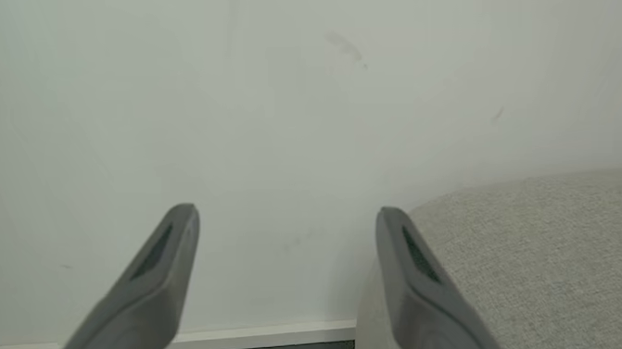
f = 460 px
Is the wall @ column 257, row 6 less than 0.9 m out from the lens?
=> yes
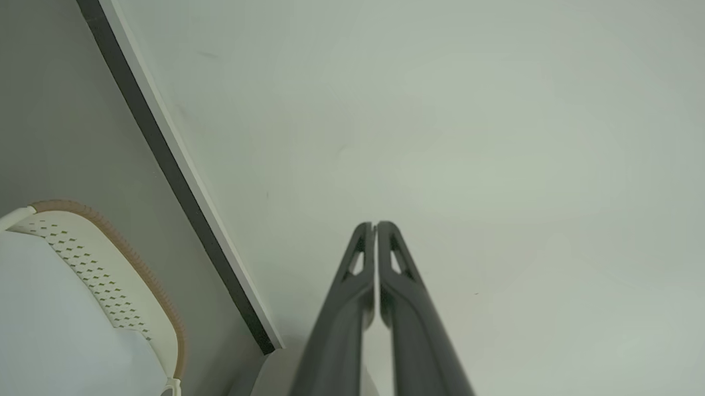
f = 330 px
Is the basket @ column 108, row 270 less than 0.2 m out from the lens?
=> no
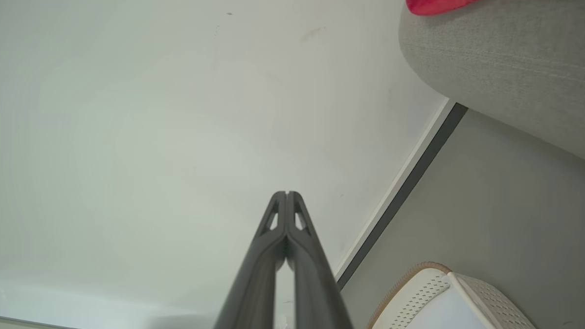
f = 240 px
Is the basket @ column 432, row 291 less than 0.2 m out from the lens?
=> no
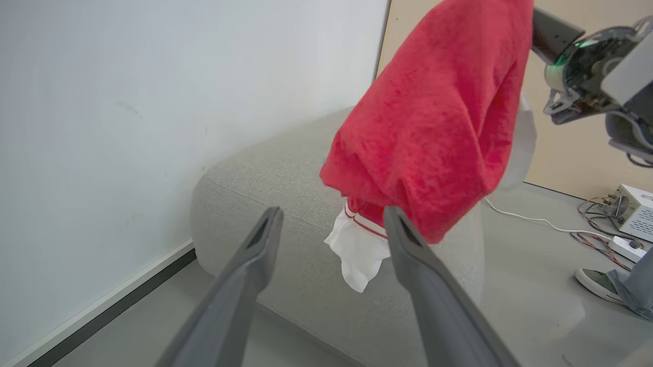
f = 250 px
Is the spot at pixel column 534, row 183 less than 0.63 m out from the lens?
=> no
